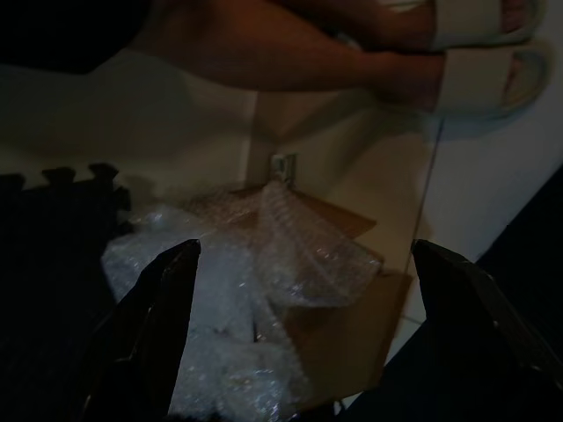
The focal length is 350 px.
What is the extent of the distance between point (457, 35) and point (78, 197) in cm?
57.8

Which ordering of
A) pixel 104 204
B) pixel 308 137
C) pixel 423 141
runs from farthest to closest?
pixel 308 137 > pixel 423 141 > pixel 104 204

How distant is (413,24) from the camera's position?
0.525m

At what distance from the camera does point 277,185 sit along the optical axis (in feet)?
1.697

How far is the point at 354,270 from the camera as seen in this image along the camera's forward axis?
48.2 centimetres

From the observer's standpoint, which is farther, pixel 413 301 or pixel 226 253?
pixel 413 301

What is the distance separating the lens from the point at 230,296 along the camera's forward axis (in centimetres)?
40.4

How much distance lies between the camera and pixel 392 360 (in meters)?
0.695

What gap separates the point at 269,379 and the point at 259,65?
377mm

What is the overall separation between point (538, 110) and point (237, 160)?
540 mm

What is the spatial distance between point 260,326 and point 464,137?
1.467ft

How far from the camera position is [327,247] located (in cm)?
47.3

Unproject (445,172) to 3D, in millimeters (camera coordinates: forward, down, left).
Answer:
(604, -69, -281)

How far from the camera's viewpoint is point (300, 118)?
2.636ft

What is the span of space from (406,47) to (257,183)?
42.3 centimetres

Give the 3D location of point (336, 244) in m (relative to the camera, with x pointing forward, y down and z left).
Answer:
(0.485, 0.044, -0.075)

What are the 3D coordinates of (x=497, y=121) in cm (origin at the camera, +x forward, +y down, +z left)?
(54.8, -14.3, -33.8)

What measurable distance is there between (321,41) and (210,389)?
45.5 cm

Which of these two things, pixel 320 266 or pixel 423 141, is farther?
pixel 423 141

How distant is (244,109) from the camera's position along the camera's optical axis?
753mm

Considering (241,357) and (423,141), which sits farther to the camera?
(423,141)

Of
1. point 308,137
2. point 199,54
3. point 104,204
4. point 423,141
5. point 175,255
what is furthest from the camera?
point 308,137

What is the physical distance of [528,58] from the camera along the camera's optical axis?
49.4cm
